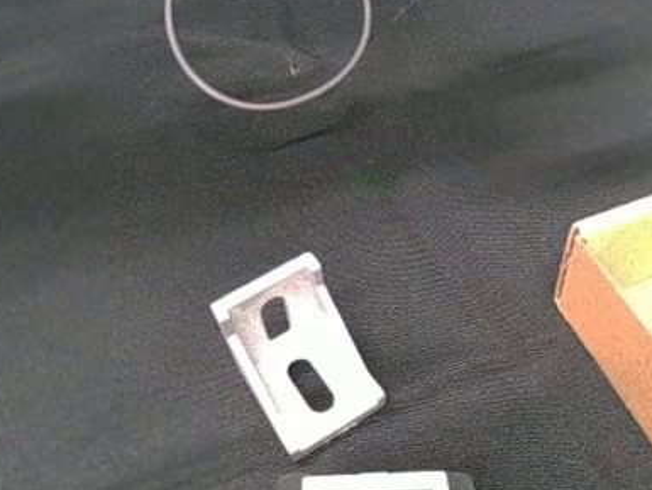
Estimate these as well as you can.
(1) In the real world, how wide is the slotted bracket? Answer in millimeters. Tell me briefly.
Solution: roughly 37 millimeters
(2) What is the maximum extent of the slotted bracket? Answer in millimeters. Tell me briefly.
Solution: It measures roughly 55 millimeters.
